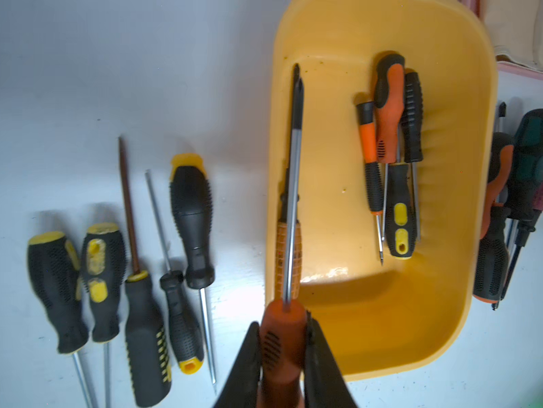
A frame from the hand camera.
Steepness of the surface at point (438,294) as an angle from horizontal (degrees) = 76 degrees
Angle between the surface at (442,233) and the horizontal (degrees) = 86 degrees
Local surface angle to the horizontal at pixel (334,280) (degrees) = 0 degrees
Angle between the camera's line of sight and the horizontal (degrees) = 77 degrees
